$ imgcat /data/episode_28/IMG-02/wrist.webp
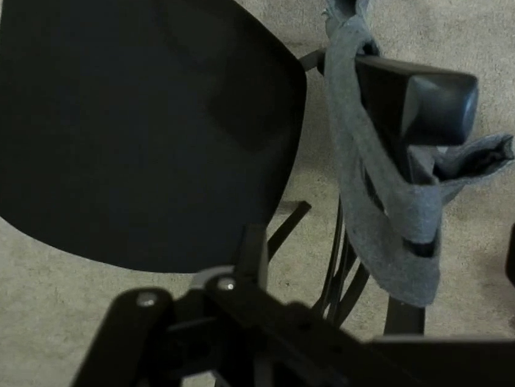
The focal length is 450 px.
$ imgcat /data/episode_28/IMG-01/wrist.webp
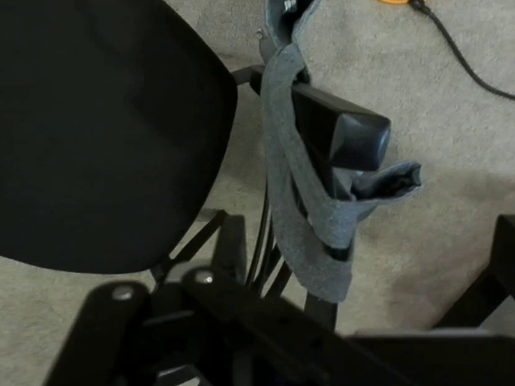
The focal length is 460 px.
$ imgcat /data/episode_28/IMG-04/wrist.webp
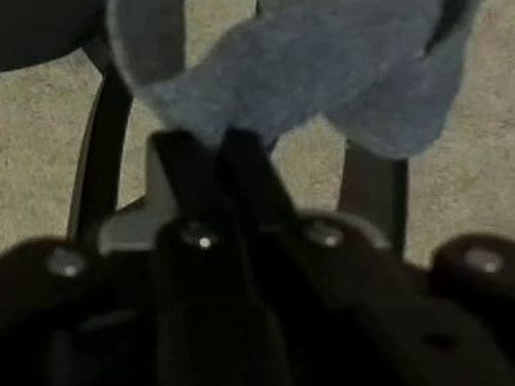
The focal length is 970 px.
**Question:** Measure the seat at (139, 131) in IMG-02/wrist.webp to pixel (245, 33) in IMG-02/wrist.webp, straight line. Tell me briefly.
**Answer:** Best guess: 195 millimeters.

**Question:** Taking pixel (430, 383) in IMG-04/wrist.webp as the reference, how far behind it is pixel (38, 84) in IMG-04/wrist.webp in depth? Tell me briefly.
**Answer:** About 1154 millimeters further away.

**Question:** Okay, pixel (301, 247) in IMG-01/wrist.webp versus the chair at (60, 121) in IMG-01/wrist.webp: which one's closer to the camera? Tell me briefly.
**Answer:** Pixel (301, 247) in IMG-01/wrist.webp is closer.

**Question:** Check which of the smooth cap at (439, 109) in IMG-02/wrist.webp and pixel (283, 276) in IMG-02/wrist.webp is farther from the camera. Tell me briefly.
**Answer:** Farther: pixel (283, 276) in IMG-02/wrist.webp

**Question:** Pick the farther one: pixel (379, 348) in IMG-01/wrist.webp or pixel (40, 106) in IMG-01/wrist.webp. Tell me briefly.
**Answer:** The farther one is pixel (40, 106) in IMG-01/wrist.webp.

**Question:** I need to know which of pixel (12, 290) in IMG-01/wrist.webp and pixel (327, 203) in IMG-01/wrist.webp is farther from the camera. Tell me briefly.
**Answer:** Pixel (12, 290) in IMG-01/wrist.webp is deeper.

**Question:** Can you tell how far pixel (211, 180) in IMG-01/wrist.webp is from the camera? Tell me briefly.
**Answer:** 688 millimeters or so.

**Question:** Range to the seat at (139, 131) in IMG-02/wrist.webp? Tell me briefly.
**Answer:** About 633 millimeters from the camera.

